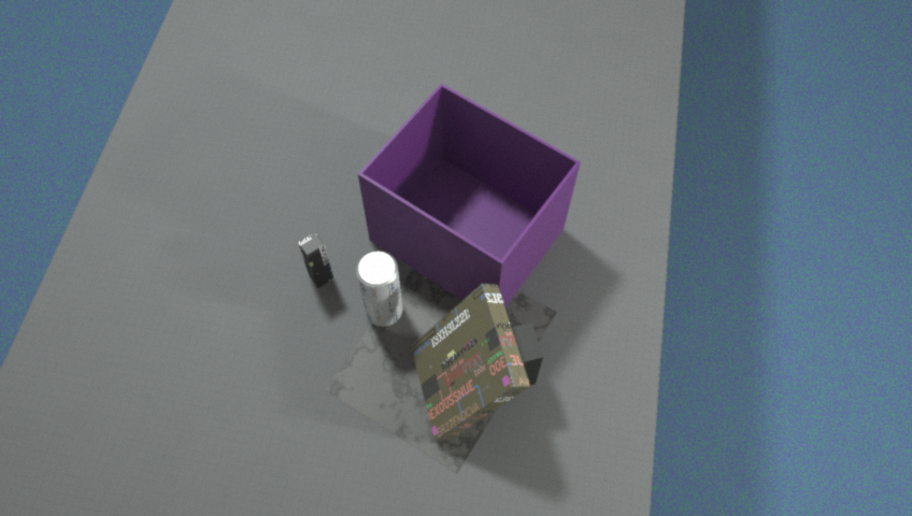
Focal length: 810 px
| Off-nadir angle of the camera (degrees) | 28 |
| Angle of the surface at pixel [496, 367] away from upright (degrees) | 34 |
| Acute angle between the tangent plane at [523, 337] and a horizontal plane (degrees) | 0 |
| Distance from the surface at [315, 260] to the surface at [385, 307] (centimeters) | 11.7 |
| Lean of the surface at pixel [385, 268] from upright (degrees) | 90 |
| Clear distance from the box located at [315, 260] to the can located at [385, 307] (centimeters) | 6.3 |
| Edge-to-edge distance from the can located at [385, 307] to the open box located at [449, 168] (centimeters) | 5.1 |
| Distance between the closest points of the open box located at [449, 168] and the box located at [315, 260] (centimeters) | 7.6 |
